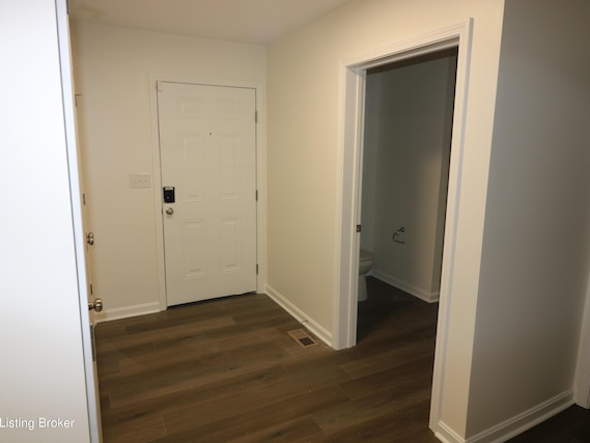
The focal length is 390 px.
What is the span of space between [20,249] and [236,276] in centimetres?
301

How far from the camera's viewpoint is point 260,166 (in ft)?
12.2

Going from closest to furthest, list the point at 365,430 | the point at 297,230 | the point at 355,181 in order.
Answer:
the point at 365,430 < the point at 355,181 < the point at 297,230

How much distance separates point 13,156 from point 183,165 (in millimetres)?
2624

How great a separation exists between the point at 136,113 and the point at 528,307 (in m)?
3.01

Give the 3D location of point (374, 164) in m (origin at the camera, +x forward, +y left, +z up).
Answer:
(4.41, -0.89, 0.64)

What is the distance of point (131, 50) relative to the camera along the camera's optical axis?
121 inches

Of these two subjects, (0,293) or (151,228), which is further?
(151,228)

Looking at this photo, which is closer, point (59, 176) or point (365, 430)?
point (59, 176)

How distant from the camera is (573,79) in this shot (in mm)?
1863

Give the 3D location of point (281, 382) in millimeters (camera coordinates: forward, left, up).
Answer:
(2476, 86, -1011)

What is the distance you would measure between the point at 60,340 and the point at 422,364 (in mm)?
2376

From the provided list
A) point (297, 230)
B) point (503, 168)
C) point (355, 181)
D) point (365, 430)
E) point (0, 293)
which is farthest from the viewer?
point (297, 230)

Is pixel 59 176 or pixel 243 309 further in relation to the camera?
pixel 243 309

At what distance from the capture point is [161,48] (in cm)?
317

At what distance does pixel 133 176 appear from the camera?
10.5 feet

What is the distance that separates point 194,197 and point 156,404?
1782 millimetres

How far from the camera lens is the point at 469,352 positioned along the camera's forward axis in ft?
6.06

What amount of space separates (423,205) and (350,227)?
4.66 feet

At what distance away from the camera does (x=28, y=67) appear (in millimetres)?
814

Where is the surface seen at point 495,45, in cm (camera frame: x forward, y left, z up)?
(160, -81, 71)

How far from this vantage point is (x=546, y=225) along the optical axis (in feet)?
6.42

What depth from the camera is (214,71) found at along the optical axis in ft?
11.1
